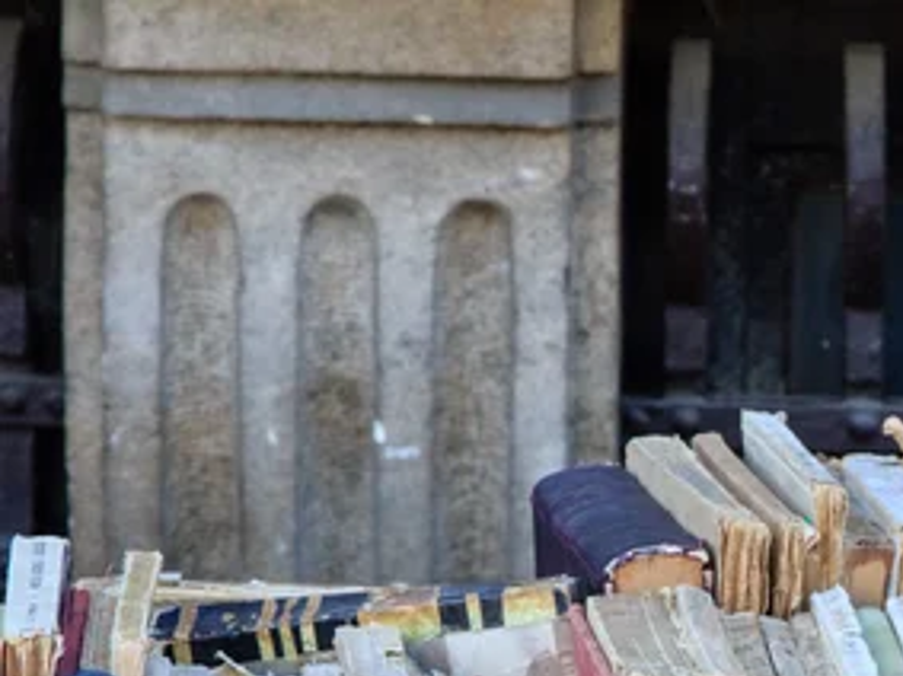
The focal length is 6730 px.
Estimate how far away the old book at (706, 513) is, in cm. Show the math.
Edge pixels: (645, 435), (764, 612)
Actual size ≈ 23.7 cm
Size in the image = sqrt((764 - 645)^2 + (612 - 435)^2) = 213 px
Distance from the camera = focal length * actual size / size in the image = 6730 * 23.7 / 213 = 748.8 cm
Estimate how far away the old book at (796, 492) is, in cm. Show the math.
Edge pixels: (748, 410), (837, 586)
Actual size ≈ 22.5 cm
Size in the image = sqrt((837 - 748)^2 + (586 - 410)^2) = 197 px
Distance from the camera = focal length * actual size / size in the image = 6730 * 22.5 / 197 = 768.7 cm
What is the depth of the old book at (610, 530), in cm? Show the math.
Edge pixels: (533, 549), (708, 550)
Actual size ≈ 20.2 cm
Size in the image = sqrt((708 - 533)^2 + (550 - 549)^2) = 175 px
Distance from the camera = focal length * actual size / size in the image = 6730 * 20.2 / 175 = 776.8 cm
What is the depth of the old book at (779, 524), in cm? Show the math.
Edge pixels: (715, 432), (797, 612)
Actual size ≈ 22.1 cm
Size in the image = sqrt((797 - 715)^2 + (612 - 432)^2) = 198 px
Distance from the camera = focal length * actual size / size in the image = 6730 * 22.1 / 198 = 751.2 cm
